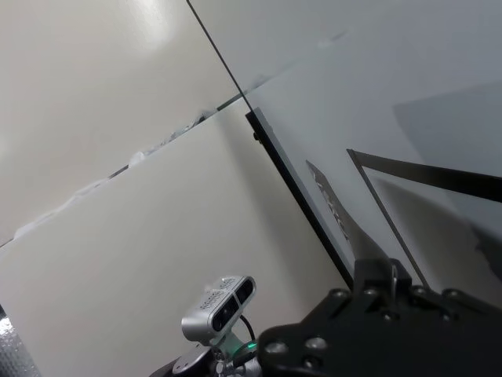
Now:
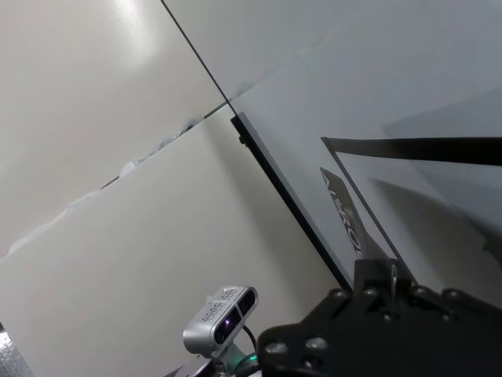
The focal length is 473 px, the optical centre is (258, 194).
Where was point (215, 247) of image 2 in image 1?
[223, 243]
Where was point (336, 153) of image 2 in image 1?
[363, 168]
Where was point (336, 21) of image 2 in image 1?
[383, 36]
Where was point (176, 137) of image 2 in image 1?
[188, 129]
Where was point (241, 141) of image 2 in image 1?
[256, 138]
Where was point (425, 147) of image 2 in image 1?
[475, 182]
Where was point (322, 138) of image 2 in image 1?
[348, 150]
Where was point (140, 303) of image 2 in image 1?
[144, 296]
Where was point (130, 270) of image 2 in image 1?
[136, 262]
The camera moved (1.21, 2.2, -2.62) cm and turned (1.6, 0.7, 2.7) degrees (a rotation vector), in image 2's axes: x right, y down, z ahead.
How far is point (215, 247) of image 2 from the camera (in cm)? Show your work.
Match in image 1: (223, 243)
Lens distortion: small
With the camera's turn undone = (223, 243) rotated by (-1.6, -0.7, -2.7) degrees = (220, 258)
Disparity in y = 258 - 247 = 11 px
Pixels from centre = 258 - 194 = 64 px
Depth = (focal length * move down - pixels from centre * move ahead) / disparity = (473 * 2.2 - 64 * (-2.62)) / 11 = (1040.6 - (-167.68)) / 11 = 1208.28 / 11 = 109.8 cm
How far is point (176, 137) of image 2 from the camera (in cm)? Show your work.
Match in image 1: (188, 129)
Lens distortion: small
With the camera's turn undone = (188, 129) rotated by (-1.6, -0.7, -2.7) degrees = (180, 146)
Disparity in y = 146 - 137 = 9 px, too small to triangulate
Depth by eye ≈ 108.8 cm
